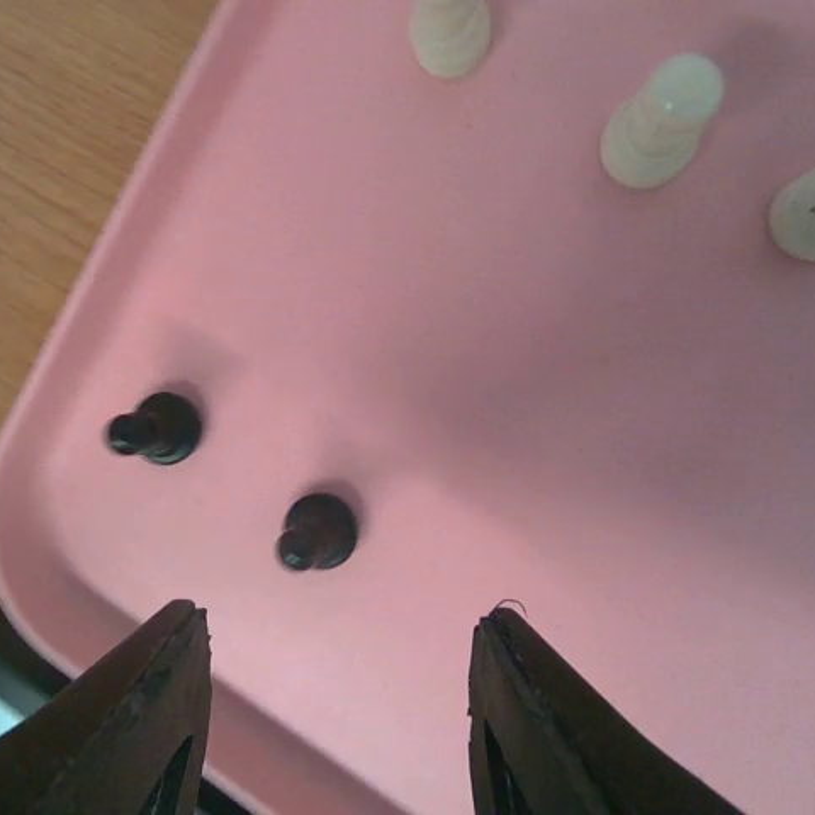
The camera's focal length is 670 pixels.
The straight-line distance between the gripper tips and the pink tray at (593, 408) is 7 centimeters.
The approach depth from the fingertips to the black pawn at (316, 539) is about 3 centimeters.
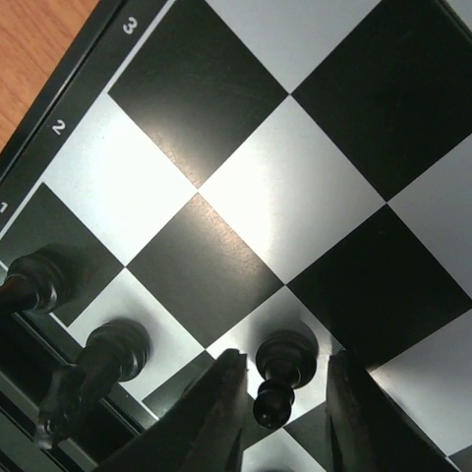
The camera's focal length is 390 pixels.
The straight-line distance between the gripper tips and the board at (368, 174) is 5 centimeters.
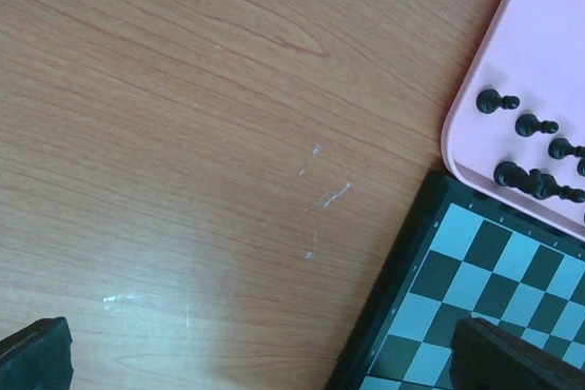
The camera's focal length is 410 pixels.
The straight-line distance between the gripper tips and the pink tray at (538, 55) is 28 centimeters.
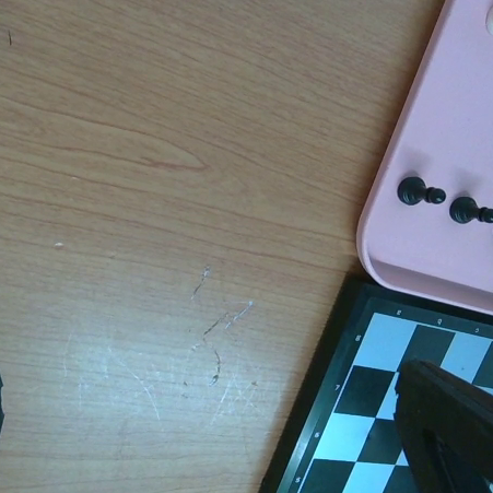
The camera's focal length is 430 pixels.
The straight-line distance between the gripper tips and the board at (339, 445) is 20 centimeters.
